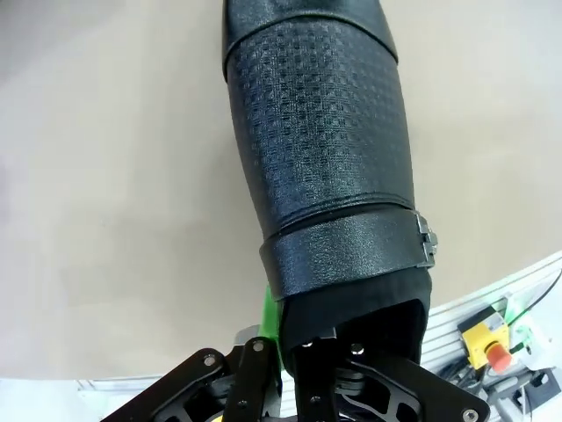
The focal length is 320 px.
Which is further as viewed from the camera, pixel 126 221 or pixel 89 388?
pixel 89 388

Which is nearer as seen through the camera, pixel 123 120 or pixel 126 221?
pixel 123 120

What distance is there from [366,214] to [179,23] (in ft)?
0.476

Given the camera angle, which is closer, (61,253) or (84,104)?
(84,104)

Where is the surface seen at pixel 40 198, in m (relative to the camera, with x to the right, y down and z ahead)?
(-0.175, -0.013, 0.184)

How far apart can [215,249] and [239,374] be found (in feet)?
0.415

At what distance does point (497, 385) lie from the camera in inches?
21.28

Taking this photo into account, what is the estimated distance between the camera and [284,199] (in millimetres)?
107

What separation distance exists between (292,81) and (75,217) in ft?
0.593

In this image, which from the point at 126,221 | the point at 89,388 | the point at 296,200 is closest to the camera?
the point at 296,200

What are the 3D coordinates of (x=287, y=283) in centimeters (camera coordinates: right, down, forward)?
(0.2, 2.2, 10.3)

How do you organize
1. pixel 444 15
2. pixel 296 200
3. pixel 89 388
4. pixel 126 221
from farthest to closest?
pixel 89 388
pixel 126 221
pixel 444 15
pixel 296 200

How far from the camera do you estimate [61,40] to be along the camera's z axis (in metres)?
0.142

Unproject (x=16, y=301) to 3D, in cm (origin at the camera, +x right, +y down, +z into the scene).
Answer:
(-25.6, 8.3, 22.2)

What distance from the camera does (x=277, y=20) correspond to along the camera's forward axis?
0.346 feet

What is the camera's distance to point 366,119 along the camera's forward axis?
0.106 metres

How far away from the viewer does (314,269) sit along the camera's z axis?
0.098m

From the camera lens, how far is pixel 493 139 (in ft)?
0.630

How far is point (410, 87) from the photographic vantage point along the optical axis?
17.5 cm

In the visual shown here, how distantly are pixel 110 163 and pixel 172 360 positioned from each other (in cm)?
17.9

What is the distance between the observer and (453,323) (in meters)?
0.458

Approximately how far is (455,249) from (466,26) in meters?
0.167

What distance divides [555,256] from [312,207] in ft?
1.926
